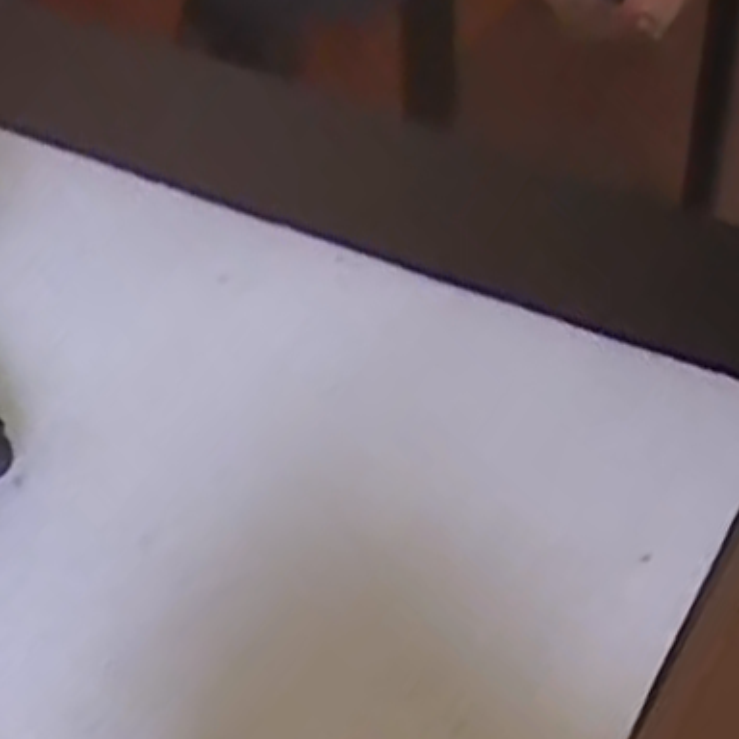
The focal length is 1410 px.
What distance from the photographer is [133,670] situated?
0.348m

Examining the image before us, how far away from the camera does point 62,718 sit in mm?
339

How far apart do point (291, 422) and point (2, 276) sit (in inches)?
4.41

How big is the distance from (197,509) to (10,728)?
0.250 ft

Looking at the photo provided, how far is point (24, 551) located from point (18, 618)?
2.2cm

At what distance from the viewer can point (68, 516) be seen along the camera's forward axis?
1.264ft

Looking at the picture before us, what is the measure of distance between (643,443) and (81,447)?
15.9cm

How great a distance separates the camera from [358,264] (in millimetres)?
451

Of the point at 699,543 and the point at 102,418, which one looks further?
the point at 102,418

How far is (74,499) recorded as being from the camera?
390mm

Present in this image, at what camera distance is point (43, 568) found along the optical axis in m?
0.372

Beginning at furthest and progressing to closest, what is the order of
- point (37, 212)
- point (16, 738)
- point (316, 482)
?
point (37, 212) → point (316, 482) → point (16, 738)

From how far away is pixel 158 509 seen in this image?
1.267 ft

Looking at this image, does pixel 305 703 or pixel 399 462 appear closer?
pixel 305 703

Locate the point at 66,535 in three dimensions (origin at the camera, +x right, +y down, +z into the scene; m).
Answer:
(-0.080, 0.044, 0.380)

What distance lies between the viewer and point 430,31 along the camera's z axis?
1.388 m

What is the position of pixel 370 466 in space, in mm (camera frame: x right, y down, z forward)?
(0, 27, 389)

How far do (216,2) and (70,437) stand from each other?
308 millimetres

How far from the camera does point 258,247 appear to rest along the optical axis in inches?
18.28

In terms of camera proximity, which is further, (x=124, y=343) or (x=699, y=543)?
(x=124, y=343)

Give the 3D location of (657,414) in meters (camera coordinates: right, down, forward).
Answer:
(0.083, 0.013, 0.401)

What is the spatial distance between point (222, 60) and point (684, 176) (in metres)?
0.751

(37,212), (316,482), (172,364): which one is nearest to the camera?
(316,482)
